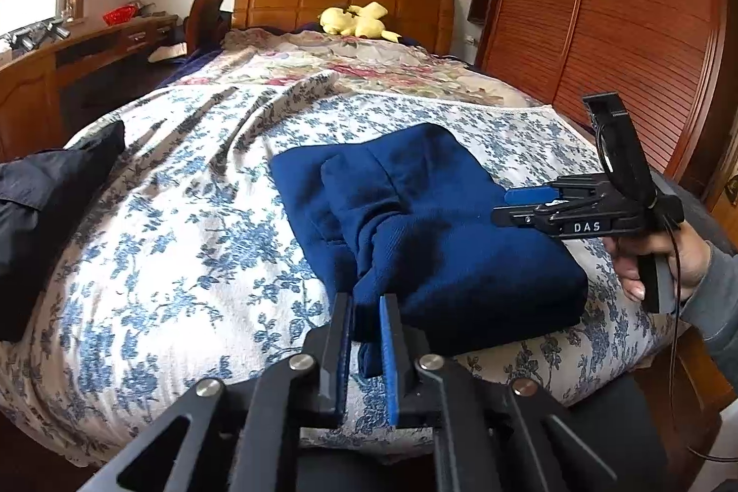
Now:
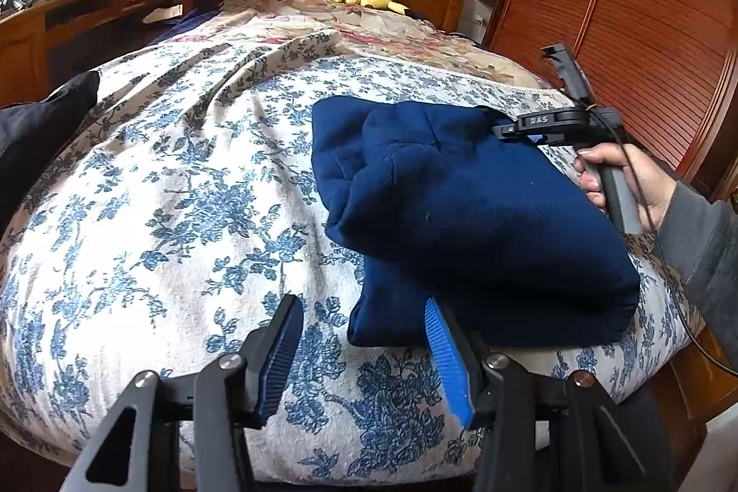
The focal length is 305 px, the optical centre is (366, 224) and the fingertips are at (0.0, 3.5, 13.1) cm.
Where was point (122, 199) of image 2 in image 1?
[168, 236]
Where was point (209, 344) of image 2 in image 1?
[256, 337]
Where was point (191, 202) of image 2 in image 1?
[227, 239]
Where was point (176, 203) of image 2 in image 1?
[216, 239]
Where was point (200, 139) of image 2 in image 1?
[225, 184]
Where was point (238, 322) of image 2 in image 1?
[275, 321]
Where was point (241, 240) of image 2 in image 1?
[271, 266]
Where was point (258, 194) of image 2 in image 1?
[280, 229]
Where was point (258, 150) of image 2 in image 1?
[276, 195]
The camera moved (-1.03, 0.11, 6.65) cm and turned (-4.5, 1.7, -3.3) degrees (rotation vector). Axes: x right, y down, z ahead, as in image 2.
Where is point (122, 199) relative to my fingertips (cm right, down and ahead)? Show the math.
Match in image 1: (168, 236)
Lens distortion: too large to triangulate
Depth by eye ~ 17.5 cm
Right of the camera ~ -18.5 cm
Down from the camera ~ -1.9 cm
Offset = (right, down, depth) - fingertips = (-18.5, -1.9, 17.5) - (0.0, 3.5, 13.1) = (-18.5, -5.4, 4.4) cm
Between the fingers? no
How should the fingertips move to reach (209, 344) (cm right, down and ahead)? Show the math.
Match in image 1: (256, 337)
Lens distortion: too large to triangulate
Depth by eye ~ 11.6 cm
Right of the camera ~ -7.0 cm
Down from the camera ~ 5.4 cm
Offset = (right, down, depth) - fingertips = (-7.0, 5.4, 11.6) - (0.0, 3.5, 13.1) = (-7.0, 1.9, -1.5) cm
Between the fingers? no
